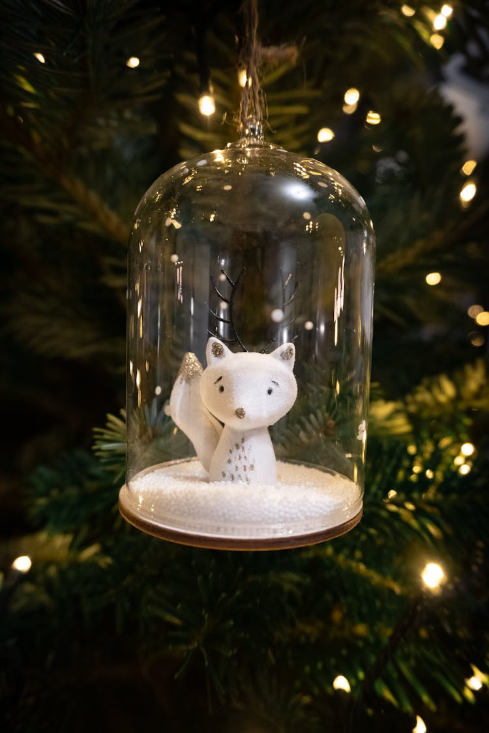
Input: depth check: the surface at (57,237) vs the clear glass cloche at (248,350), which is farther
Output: surface at (57,237)
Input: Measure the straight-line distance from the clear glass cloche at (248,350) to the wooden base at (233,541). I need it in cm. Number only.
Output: 8.2
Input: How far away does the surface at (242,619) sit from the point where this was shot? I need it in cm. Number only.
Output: 25.2
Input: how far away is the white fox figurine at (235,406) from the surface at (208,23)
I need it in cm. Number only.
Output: 12.2
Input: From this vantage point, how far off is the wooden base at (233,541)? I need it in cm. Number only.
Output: 21.3
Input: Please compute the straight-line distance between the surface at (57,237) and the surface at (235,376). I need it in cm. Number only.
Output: 11.9
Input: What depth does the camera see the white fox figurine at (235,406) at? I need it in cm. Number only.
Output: 24.2
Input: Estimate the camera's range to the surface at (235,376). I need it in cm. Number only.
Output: 24.2
